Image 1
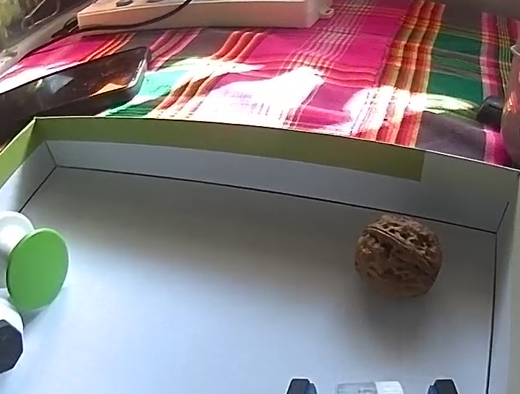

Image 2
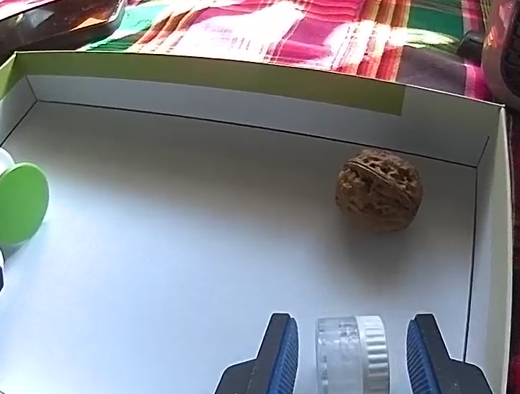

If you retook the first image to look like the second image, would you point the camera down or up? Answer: down
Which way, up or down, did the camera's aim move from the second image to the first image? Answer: up
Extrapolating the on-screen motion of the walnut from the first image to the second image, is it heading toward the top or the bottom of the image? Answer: the top
